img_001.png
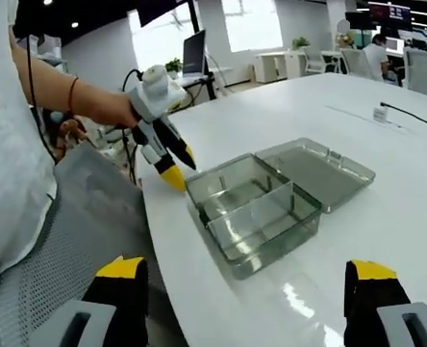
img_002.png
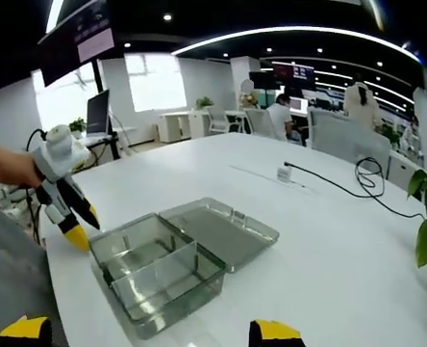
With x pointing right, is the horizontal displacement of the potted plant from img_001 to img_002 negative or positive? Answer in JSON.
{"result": "negative"}
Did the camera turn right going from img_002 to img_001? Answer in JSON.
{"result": "no"}
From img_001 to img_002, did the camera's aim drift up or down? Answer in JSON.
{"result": "up"}
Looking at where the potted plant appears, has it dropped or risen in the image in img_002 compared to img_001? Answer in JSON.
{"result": "dropped"}
